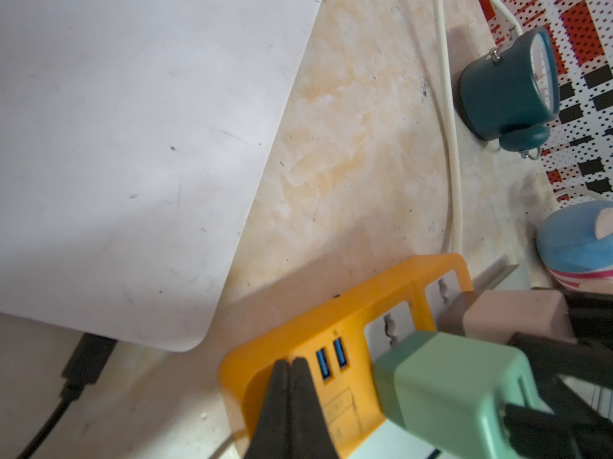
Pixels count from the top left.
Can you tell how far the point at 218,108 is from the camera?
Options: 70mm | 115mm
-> 115mm
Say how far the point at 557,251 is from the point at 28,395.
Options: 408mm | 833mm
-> 408mm
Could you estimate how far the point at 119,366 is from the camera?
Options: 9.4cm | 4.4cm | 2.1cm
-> 9.4cm
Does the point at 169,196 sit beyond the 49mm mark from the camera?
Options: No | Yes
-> Yes
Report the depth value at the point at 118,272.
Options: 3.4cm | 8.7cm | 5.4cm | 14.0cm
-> 8.7cm
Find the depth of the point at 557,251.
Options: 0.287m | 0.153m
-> 0.287m
